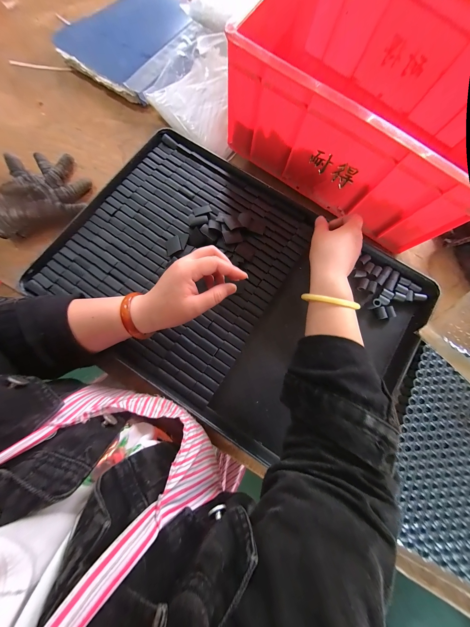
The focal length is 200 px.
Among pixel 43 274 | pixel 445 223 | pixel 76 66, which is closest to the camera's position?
pixel 445 223

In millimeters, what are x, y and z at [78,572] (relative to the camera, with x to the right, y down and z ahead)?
(-95, 157, 121)

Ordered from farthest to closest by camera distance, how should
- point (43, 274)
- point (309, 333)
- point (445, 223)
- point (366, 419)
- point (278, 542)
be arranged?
point (43, 274) > point (445, 223) > point (309, 333) > point (366, 419) > point (278, 542)

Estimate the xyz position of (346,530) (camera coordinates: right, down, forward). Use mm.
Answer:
(76, 148, 136)

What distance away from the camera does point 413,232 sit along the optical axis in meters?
0.33

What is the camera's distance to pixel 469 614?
0.28 m

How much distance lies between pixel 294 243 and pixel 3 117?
648 millimetres

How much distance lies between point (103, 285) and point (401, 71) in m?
0.67

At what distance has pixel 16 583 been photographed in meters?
0.12

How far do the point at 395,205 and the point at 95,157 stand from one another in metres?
0.56

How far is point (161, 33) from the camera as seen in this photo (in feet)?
1.42

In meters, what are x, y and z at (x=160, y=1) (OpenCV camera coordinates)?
(-0.171, -0.713, 0.456)

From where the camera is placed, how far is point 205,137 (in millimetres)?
393

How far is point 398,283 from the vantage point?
350 mm

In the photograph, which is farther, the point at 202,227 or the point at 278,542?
the point at 202,227

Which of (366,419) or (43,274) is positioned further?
(43,274)

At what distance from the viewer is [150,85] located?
1.318 feet

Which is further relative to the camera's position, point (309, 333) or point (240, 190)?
point (240, 190)

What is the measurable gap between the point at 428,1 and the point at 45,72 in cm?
73.6

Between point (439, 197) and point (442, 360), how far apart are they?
9.39 inches

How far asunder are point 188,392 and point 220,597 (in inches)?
7.92

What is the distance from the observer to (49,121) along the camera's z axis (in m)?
0.41

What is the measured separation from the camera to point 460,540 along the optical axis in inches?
10.57
